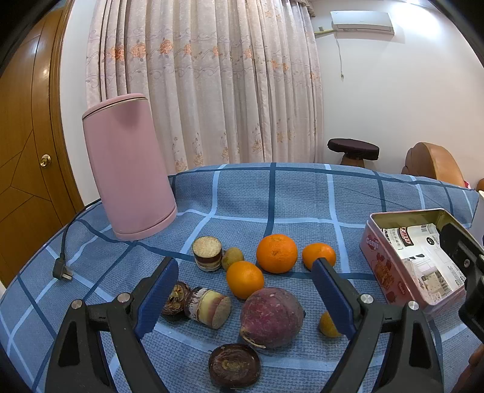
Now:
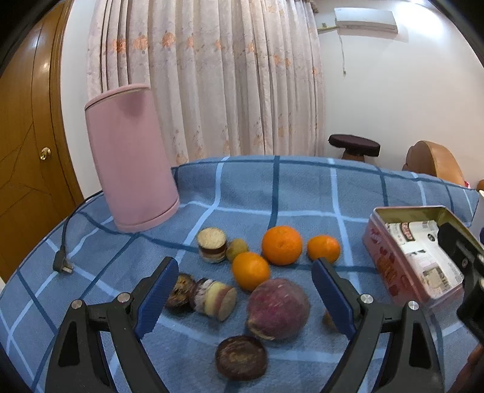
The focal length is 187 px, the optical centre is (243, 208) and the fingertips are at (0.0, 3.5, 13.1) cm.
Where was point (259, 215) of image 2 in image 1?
[255, 223]
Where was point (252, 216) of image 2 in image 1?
[248, 224]
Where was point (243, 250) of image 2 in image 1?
[238, 259]
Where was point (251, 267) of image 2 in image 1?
[245, 276]
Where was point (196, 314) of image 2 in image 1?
[191, 322]
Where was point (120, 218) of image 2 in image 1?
[118, 226]
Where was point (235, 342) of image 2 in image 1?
[228, 350]
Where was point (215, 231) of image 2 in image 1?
[211, 240]
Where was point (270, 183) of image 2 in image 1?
[266, 190]
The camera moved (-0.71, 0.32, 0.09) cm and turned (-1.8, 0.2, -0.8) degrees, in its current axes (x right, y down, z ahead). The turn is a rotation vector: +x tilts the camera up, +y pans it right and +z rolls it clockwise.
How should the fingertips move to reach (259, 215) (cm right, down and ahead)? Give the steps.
Same point in image 1: (255, 223)
Lens distortion: small
With the camera's turn undone = (255, 223) rotated by (1.8, -0.2, 0.8) degrees = (254, 217)
Parallax in x = 254 - 259 = -5 px, too small to triangulate
Estimated depth ≈ 29.0 cm
Right of the camera = (x - centre x) × depth / focal length = (259 - 243) × 29.0 / 187 = 2.5 cm
Down from the camera = (y - centre y) × depth / focal length = (215 - 208) × 29.0 / 187 = 1.1 cm
Offset = (right, down, depth) - fingertips = (2.5, 1.1, 29.0) - (0.0, 3.5, 13.1) = (2.5, -2.4, 15.9) cm
If I closed now, would that point be between the fingertips? no
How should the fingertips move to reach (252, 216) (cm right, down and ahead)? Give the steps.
Same point in image 1: (248, 224)
Lens distortion: small
With the camera's turn undone = (248, 224) rotated by (1.8, -0.2, 0.8) degrees = (247, 218)
Parallax in x = 247 - 252 = -5 px, too small to triangulate
Estimated depth ≈ 29.0 cm
Right of the camera = (x - centre x) × depth / focal length = (252 - 243) × 29.0 / 187 = 1.4 cm
Down from the camera = (y - centre y) × depth / focal length = (216 - 208) × 29.0 / 187 = 1.2 cm
Offset = (right, down, depth) - fingertips = (1.4, 1.2, 29.0) - (0.0, 3.5, 13.1) = (1.4, -2.3, 15.9) cm
If I closed now, would that point be between the fingertips? no
